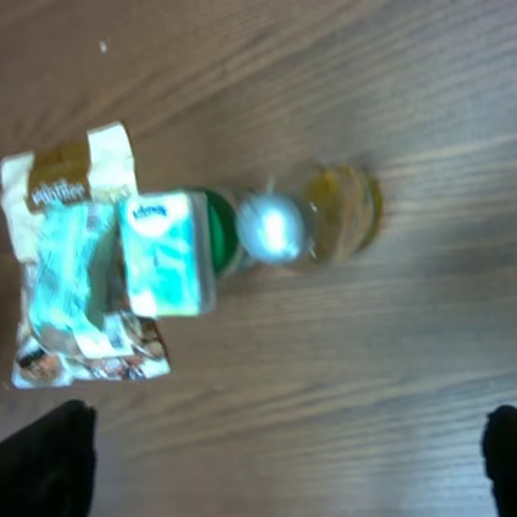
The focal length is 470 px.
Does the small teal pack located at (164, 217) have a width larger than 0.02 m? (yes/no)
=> yes
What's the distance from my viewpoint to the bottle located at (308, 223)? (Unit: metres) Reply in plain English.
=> That's 0.208 m.
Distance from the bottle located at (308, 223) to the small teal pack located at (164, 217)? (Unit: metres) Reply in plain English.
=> Around 0.114 m, point to point.
